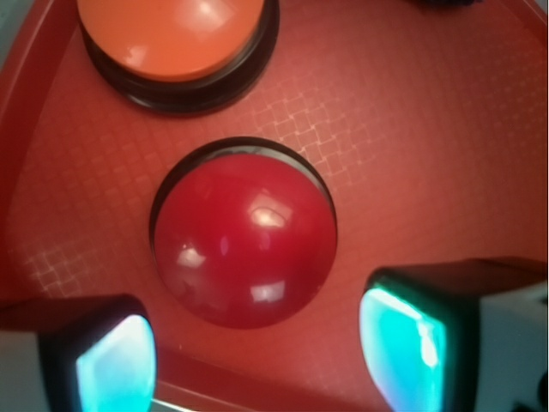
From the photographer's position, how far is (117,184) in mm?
131

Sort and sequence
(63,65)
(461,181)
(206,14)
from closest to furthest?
(206,14)
(63,65)
(461,181)

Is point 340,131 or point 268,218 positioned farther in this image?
point 340,131

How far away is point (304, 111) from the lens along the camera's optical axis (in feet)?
0.446

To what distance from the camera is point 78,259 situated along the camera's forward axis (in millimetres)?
133

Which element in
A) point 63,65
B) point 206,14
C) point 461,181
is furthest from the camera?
point 461,181

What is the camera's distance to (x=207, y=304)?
0.106 meters

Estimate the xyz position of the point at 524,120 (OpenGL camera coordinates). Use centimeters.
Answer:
(15.6, 5.3, -15.1)

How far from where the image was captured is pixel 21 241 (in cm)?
12.9

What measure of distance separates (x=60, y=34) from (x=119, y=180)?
7.0cm

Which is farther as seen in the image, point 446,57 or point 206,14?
point 446,57

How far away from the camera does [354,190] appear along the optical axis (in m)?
0.143

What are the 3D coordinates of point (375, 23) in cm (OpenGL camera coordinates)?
(5.7, 9.3, -13.5)

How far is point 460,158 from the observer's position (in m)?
0.148

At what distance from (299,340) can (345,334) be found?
1.00 inches

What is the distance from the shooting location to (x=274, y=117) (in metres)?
0.135

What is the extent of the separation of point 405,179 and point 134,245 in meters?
0.141

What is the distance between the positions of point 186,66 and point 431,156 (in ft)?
0.419

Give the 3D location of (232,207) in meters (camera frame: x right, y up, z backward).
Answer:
(-0.010, 0.001, -0.099)

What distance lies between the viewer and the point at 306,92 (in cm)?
13.5

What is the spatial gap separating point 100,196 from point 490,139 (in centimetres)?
20.8

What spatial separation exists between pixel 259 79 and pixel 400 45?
7.5cm

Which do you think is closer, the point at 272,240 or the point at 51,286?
the point at 272,240
